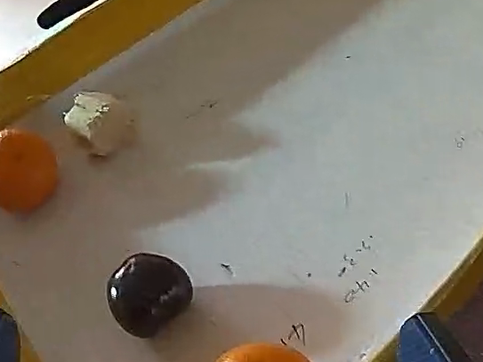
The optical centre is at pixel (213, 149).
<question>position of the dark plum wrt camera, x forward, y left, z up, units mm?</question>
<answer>(180, 19, -43)</answer>
